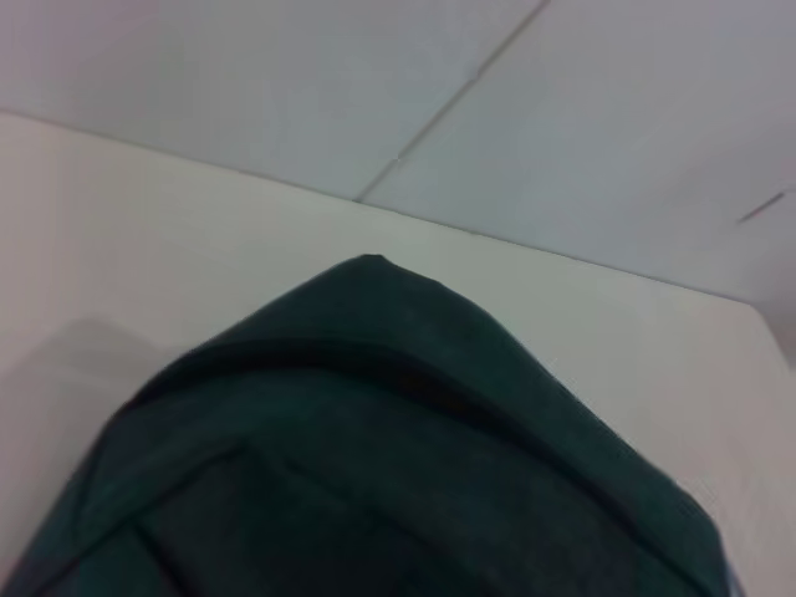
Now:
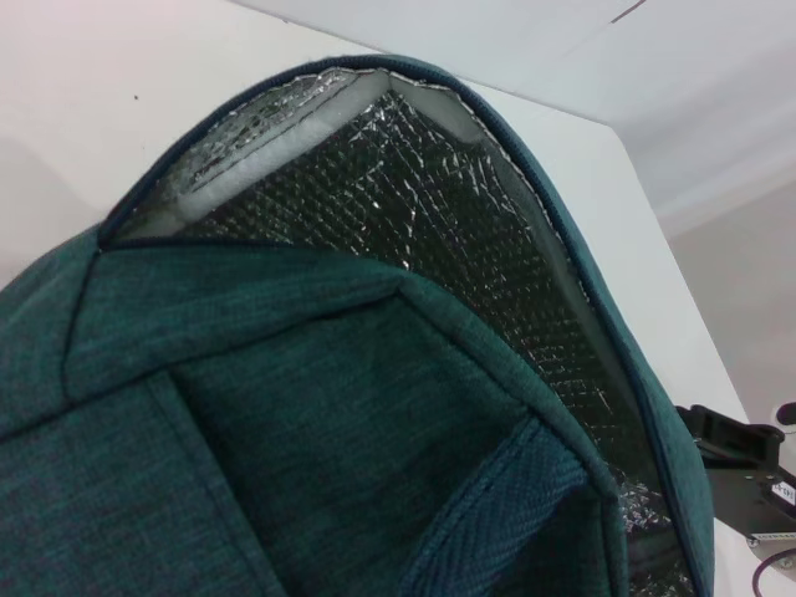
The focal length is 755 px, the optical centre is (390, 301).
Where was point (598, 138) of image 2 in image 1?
[738, 316]
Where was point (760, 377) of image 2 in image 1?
out of view
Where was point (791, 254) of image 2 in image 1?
out of view
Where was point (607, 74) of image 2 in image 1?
[741, 261]
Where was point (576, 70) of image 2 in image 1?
[710, 259]
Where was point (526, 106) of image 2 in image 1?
[666, 289]
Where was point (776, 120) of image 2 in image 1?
out of view
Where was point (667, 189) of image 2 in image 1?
out of view
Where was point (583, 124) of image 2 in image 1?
[723, 304]
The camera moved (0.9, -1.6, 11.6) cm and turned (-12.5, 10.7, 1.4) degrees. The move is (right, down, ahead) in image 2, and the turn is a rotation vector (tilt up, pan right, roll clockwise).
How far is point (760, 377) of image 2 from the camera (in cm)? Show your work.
In image 1: out of view, so can't triangulate
Estimated depth ≈ 158.0 cm
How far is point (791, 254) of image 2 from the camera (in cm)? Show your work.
In image 1: out of view, so can't triangulate
Estimated depth ≈ 151.0 cm
